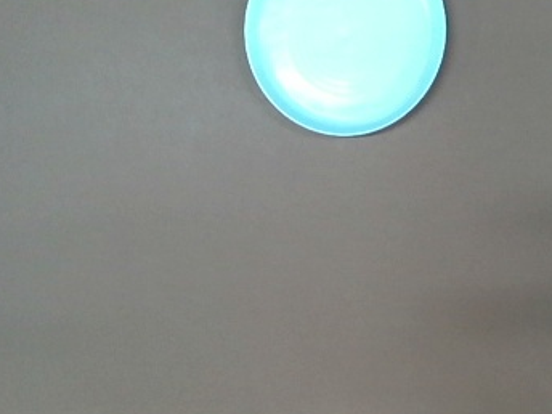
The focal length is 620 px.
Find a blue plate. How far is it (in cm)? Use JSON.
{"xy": [345, 24], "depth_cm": 57.6}
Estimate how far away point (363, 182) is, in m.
0.610
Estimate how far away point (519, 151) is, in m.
0.594
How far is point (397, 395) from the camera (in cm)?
65.1
